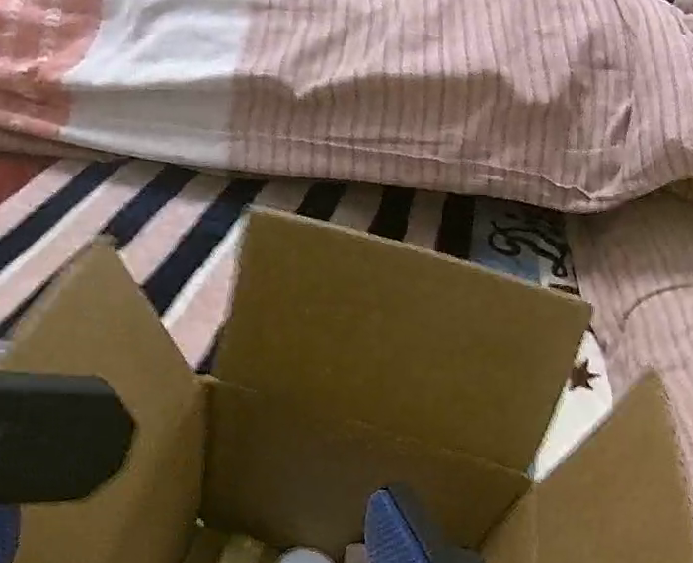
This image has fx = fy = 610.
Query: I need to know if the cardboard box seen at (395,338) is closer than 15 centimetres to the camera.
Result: Nope
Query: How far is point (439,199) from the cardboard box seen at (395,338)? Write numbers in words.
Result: Forty-two centimetres
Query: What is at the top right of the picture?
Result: It is pink striped fabric, like bedding.
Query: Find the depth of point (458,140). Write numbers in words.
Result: Forty-nine centimetres
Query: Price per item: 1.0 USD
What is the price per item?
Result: 1.0 USD
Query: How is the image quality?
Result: The image is a bit soft and grainy, with the inside of the box fairly dim.
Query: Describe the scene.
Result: An open cardboard box with its flaps up sits on patterned fabric that looks like bedding. The fabric has pink stripes, dark diagonal bands and a star. Dark and blue gripper parts reach in at the left and bottom, and a few items are partly visible inside the box.
